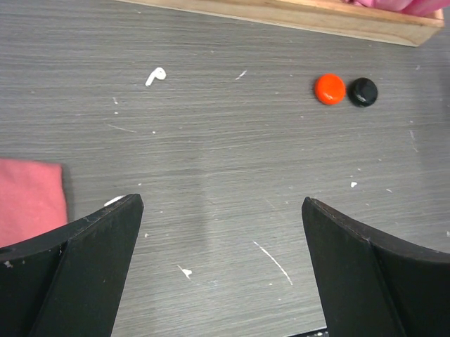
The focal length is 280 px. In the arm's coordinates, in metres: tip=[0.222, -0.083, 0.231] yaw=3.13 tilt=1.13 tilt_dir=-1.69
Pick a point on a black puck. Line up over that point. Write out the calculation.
Black puck: at (363, 91)
Going straight down, the gripper lands at: (186, 220)
Gap right in the picture ≈ 0.271 m
Gap up in the picture ≈ 0.205 m
Picture right, in the arm's axes = (cos(yaw), sin(yaw)) = (cos(3.13), sin(3.13)) = (-1.000, 0.012)
Picture up, in the arm's axes = (-sin(yaw), cos(yaw)) = (-0.012, -1.000)
Move = gap right · picture right + gap up · picture up = 0.271 · (-1.000, 0.012) + 0.205 · (-0.012, -1.000) = (-0.273, -0.202) m
New position = tip + move = (0.222, -0.083) + (-0.273, -0.202) = (-0.051, -0.285) m
Length of the move = √((-0.273)² + (-0.202)²) = 0.340 m
Lined up already (within 0.02 m)? 0.340 ≥ 0.02, so no
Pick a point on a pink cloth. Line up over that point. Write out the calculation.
Pink cloth: at (33, 210)
Going straight down, the gripper lands at: (186, 220)
Gap right in the picture ≈ -0.172 m
Gap up in the picture ≈ 0.006 m
Picture right, in the arm's axes = (cos(yaw), sin(yaw)) = (cos(3.13), sin(3.13)) = (-1.000, 0.012)
Picture up, in the arm's axes = (-sin(yaw), cos(yaw)) = (-0.012, -1.000)
Move = gap right · picture right + gap up · picture up = -0.172 · (-1.000, 0.012) + 0.006 · (-0.012, -1.000) = (0.172, -0.008) m
New position = tip + move = (0.222, -0.083) + (0.172, -0.008) = (0.394, -0.091) m
Length of the move = √(0.172² + (-0.008)²) = 0.172 m
Lined up already (within 0.02 m)? 0.172 ≥ 0.02, so no
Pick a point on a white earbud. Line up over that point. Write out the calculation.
White earbud: at (158, 74)
Going straight down, the gripper lands at: (186, 220)
Gap right in the picture ≈ -0.047 m
Gap up in the picture ≈ 0.200 m
Picture right, in the arm's axes = (cos(yaw), sin(yaw)) = (cos(3.13), sin(3.13)) = (-1.000, 0.012)
Picture up, in the arm's axes = (-sin(yaw), cos(yaw)) = (-0.012, -1.000)
Move = gap right · picture right + gap up · picture up = -0.047 · (-1.000, 0.012) + 0.200 · (-0.012, -1.000) = (0.045, -0.201) m
New position = tip + move = (0.222, -0.083) + (0.045, -0.201) = (0.267, -0.284) m
Length of the move = √(0.045² + (-0.201)²) = 0.206 m
Lined up already (within 0.02 m)? 0.206 ≥ 0.02, so no
